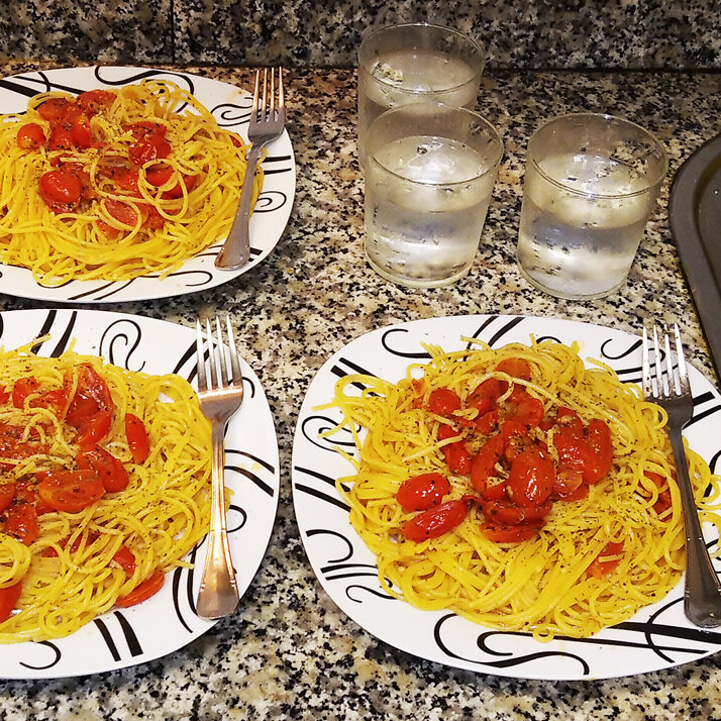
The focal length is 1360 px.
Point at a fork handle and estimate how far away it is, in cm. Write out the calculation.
Position in the image: (697, 555)
Opposite edges: (674, 426), (713, 627)
Size in the image = sqrt((713 - 674)^2 + (627 - 426)^2) = 205 px
Physical size ≈ 10.2 cm
Distance from the camera = focal length * physical size / size in the image = 1360 * 10.2 / 205 = 67.7 cm
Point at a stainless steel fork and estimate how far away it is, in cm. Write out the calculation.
Position in the image: (679, 413)
Opposite edges: (655, 327), (710, 627)
Size in the image = sqrt((710 - 655)^2 + (627 - 327)^2) = 305 px
Physical size ≈ 15.9 cm
Distance from the camera = focal length * physical size / size in the image = 1360 * 15.9 / 305 = 70.9 cm
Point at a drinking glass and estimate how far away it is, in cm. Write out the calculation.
Position in the image: (586, 203)
Opposite edges: (560, 297), (612, 116)
Size in the image = sqrt((612 - 560)^2 + (297 - 116)^2) = 188 px
Physical size ≈ 11.6 cm
Distance from the camera = focal length * physical size / size in the image = 1360 * 11.6 / 188 = 83.9 cm
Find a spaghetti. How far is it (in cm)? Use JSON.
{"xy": [517, 489], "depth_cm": 69.2}
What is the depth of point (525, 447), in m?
0.708
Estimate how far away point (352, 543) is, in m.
0.696
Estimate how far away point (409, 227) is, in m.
0.840
